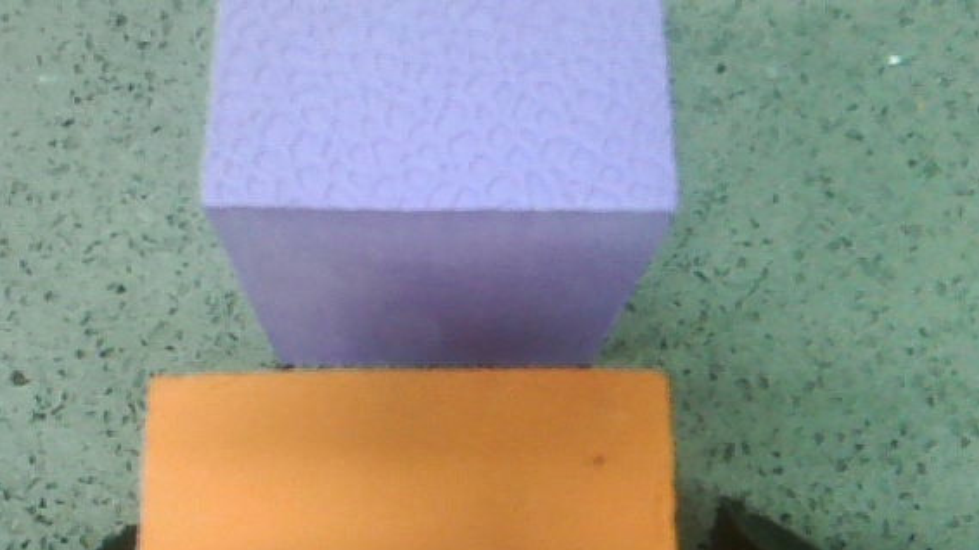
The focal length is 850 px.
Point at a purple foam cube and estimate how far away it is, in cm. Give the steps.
Position in the image: (438, 172)
Opposite edges: (203, 182), (677, 182)
Size in pixels = 677 - 203 = 474 px
Actual size ≈ 5.9 cm
Distance from the camera = focal length · actual size / size in pixels = 850 · 5.9 / 474 = 10.6 cm
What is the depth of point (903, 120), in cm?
18.1
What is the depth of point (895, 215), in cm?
17.4
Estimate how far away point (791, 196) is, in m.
0.175
